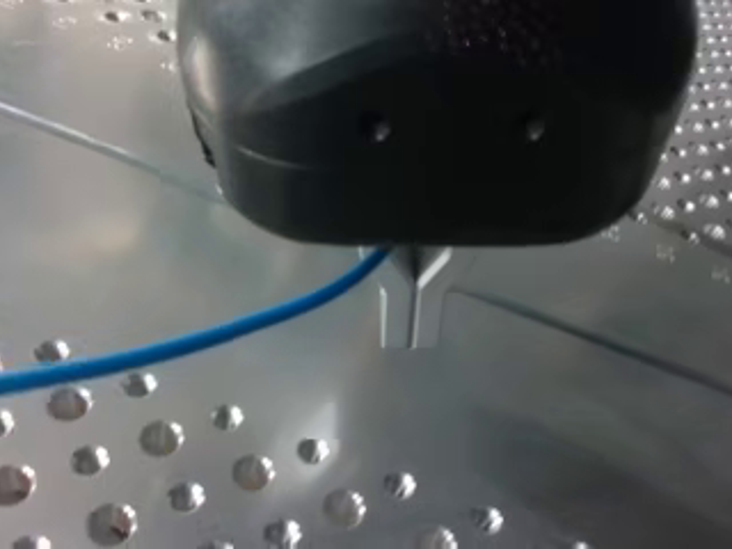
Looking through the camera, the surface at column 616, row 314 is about 21.0 centimeters away.
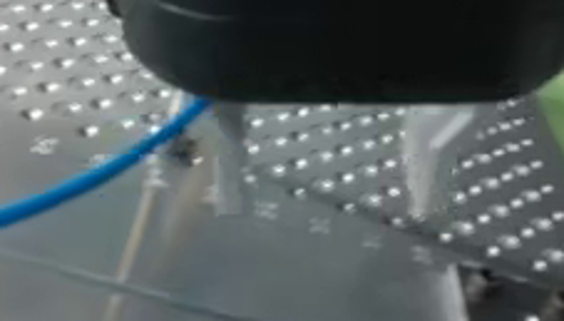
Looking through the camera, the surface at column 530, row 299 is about 26.8 centimeters away.
